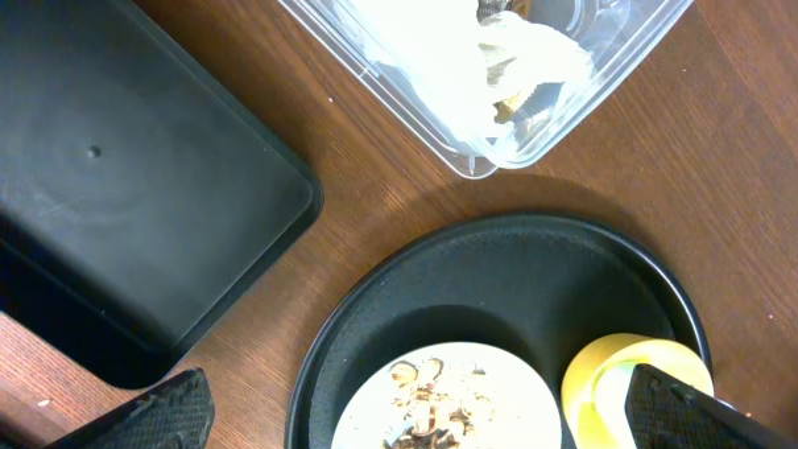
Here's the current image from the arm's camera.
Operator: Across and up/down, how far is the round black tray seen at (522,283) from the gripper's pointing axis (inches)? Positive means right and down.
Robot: [3.2, 4.4]
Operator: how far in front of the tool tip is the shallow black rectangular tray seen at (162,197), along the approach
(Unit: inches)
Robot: 8.0
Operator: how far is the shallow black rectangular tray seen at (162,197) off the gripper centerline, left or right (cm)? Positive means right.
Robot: -17.9
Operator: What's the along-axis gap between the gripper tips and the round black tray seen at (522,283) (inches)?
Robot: 8.9
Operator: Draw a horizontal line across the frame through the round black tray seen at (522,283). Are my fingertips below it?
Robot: yes
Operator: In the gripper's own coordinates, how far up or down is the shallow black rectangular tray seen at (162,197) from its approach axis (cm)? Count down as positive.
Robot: 3.1
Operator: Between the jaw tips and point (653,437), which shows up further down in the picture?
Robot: point (653,437)
